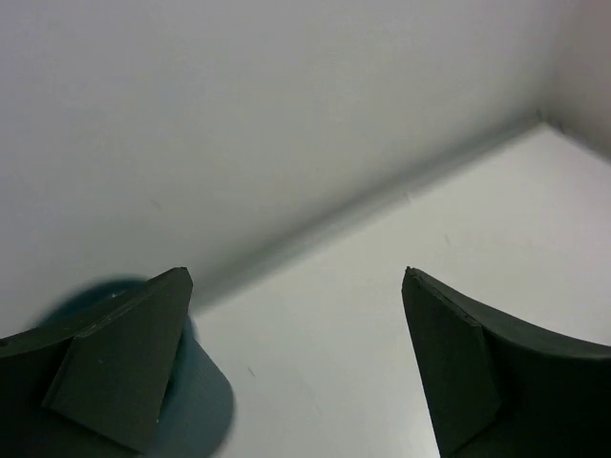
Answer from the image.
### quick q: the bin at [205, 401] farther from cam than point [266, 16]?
no

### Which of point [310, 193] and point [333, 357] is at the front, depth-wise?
point [333, 357]

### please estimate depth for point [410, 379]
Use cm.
56.0

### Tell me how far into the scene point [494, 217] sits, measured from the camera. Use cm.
70.9

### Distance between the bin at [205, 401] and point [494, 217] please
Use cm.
59.3

